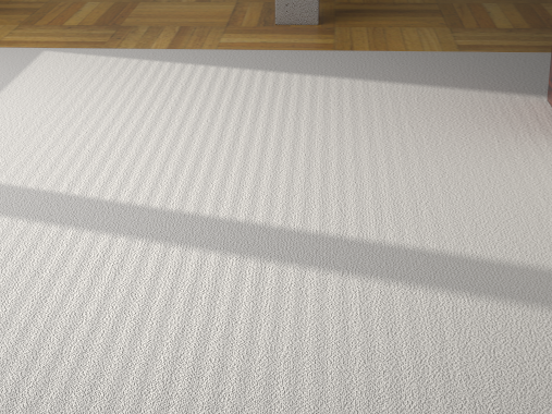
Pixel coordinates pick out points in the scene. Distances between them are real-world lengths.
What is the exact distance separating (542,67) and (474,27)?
0.63 metres

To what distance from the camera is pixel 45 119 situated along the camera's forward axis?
10.6 ft

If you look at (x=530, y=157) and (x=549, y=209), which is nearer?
(x=549, y=209)

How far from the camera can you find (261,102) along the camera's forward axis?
339 centimetres

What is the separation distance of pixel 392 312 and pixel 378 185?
673 millimetres

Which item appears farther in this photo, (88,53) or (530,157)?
(88,53)

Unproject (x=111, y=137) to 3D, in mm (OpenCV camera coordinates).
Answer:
(-529, -221, 3070)

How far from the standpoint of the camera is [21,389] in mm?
1848

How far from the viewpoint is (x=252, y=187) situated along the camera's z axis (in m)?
2.71

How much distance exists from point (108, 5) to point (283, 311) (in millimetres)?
3074

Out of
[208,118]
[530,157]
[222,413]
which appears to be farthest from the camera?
[208,118]

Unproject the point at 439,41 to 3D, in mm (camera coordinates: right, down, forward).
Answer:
(696, -704, 4121)

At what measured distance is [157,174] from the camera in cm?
280

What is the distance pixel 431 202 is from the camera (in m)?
2.64

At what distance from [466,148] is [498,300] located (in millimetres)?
904

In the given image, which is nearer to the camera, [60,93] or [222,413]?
[222,413]

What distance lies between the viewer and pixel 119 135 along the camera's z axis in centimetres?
309

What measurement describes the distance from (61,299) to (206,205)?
0.58 m

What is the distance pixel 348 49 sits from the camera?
13.2 feet

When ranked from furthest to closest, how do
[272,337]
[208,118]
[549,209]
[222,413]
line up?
[208,118], [549,209], [272,337], [222,413]

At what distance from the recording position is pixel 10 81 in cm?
363

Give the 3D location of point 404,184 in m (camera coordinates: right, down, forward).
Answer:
(0.36, -0.07, 2.74)

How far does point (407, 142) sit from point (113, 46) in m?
1.60
